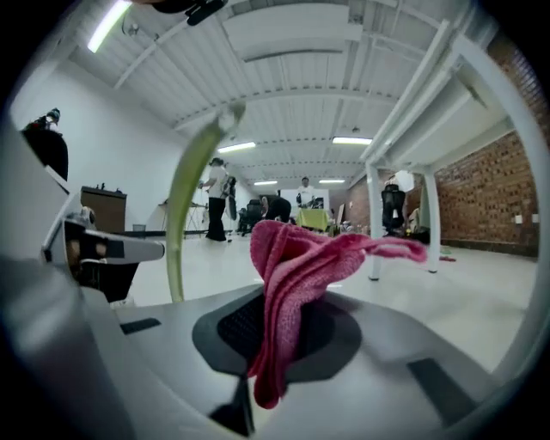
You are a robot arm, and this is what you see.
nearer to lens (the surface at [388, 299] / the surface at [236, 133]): the surface at [388, 299]
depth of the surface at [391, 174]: 275cm
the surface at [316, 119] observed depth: 258cm
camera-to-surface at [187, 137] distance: 294cm
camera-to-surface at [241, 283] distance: 64cm
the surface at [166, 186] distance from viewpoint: 250cm
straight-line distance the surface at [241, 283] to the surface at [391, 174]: 419cm
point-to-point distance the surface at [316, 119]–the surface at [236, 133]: 215cm
